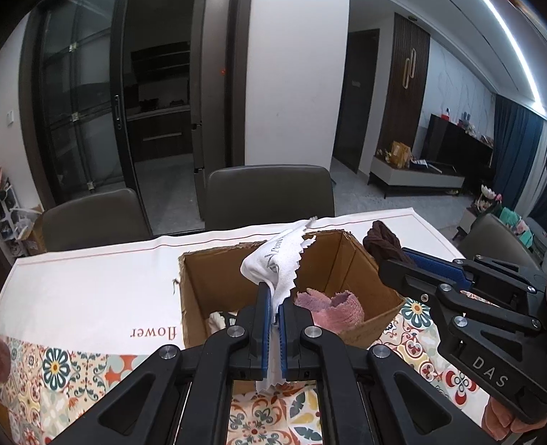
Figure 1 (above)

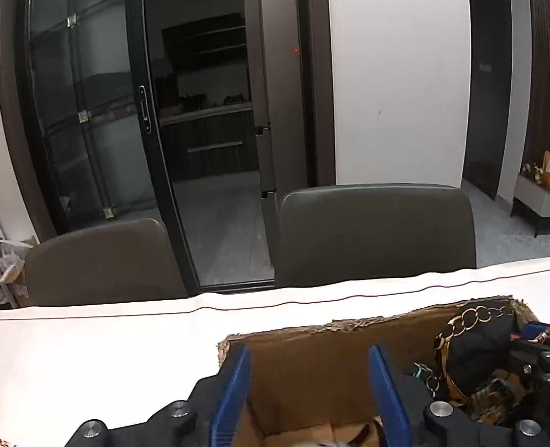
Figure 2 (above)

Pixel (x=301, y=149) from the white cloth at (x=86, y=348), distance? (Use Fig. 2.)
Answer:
The distance from pixel (x=301, y=149) to the white cloth at (x=86, y=348) is 118.7 cm.
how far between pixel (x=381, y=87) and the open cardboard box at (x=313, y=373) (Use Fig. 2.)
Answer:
The Euclidean distance from pixel (x=381, y=87) to the open cardboard box at (x=313, y=373) measures 113.0 cm.
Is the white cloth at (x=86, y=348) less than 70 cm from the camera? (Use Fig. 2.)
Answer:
Yep.
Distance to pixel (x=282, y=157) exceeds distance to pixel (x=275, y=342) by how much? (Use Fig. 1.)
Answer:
Measured from the camera, pixel (x=282, y=157) sits behind pixel (x=275, y=342) by 123.4 cm.
